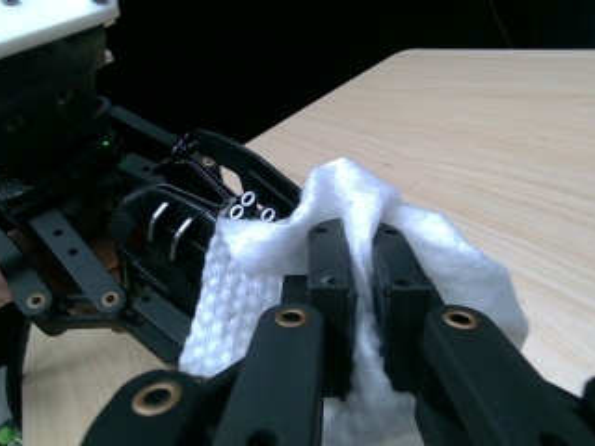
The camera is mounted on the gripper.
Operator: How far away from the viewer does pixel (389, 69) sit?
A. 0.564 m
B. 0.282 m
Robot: A
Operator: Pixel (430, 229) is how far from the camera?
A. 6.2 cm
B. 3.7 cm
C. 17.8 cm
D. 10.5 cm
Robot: D
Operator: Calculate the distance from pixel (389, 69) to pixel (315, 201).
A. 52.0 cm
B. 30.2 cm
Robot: A
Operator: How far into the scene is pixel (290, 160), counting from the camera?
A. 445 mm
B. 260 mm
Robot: A
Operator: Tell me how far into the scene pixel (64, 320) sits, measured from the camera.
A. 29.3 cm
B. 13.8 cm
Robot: B
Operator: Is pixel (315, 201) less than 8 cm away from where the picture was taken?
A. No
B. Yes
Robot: A
